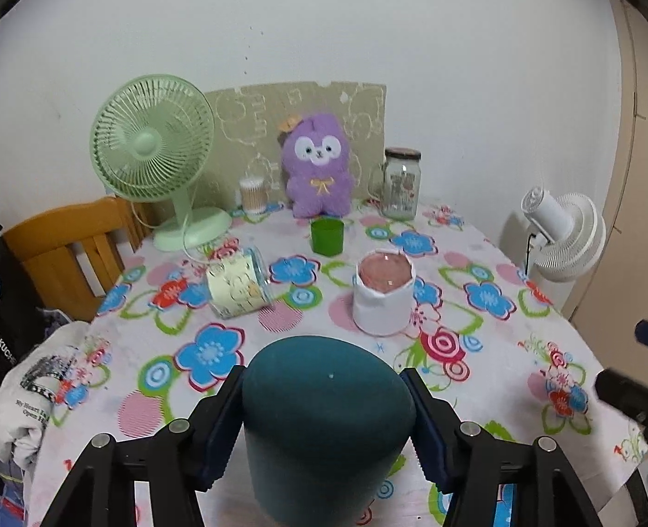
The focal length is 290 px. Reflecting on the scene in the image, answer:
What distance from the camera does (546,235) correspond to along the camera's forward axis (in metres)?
0.624

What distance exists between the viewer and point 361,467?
7.0 cm

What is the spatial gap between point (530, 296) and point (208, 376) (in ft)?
1.494

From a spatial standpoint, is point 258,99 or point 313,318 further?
point 258,99

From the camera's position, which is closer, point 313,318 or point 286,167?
point 313,318

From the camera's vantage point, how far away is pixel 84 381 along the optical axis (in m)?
0.231

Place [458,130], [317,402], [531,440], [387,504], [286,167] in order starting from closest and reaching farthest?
[317,402] → [387,504] → [531,440] → [286,167] → [458,130]

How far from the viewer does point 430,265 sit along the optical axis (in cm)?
42.5

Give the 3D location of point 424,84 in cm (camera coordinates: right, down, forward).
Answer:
(23.5, -43.4, 55.0)

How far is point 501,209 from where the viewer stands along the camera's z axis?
758 mm

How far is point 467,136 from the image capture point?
0.629 metres

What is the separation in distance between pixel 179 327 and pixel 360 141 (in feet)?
1.751

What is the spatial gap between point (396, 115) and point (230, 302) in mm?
553

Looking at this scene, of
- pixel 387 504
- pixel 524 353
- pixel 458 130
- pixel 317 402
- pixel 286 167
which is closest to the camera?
pixel 317 402

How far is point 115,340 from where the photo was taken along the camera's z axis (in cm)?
29.2

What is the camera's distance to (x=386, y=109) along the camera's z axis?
57.8 centimetres

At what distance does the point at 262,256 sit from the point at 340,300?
165 mm

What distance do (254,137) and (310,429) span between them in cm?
61.3

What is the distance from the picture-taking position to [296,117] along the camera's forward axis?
55.9 centimetres

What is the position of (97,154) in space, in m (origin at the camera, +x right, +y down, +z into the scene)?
(-0.363, -0.192, 0.329)

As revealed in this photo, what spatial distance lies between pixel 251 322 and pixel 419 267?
0.847 ft

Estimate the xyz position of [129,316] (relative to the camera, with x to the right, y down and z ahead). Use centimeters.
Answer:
(-28.0, 6.7, 33.4)
